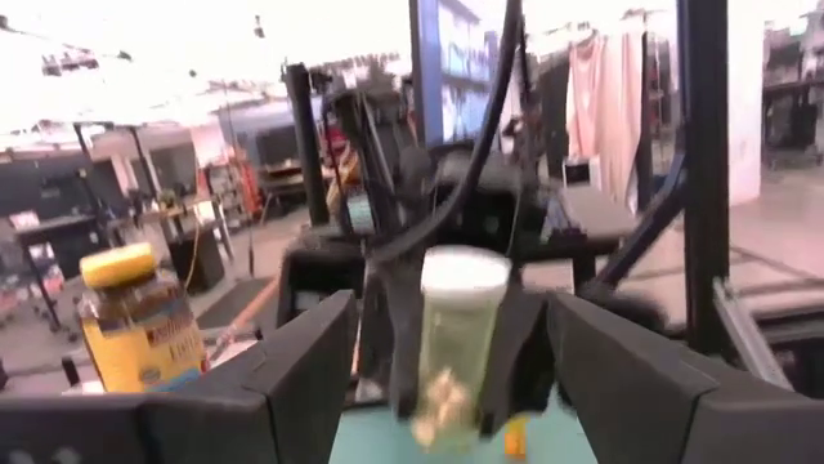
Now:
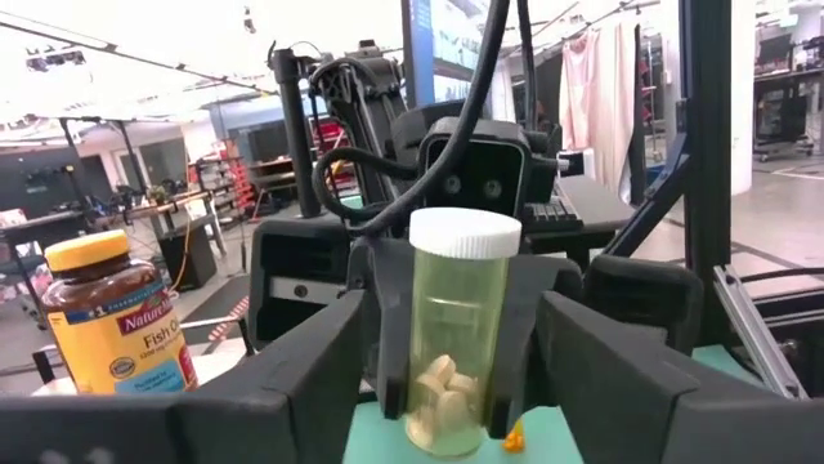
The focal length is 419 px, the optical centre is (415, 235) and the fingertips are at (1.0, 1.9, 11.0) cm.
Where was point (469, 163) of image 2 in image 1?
[471, 203]
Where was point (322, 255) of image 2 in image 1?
[341, 276]
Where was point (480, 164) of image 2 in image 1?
[481, 203]
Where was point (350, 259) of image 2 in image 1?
[366, 285]
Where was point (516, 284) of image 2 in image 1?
[507, 313]
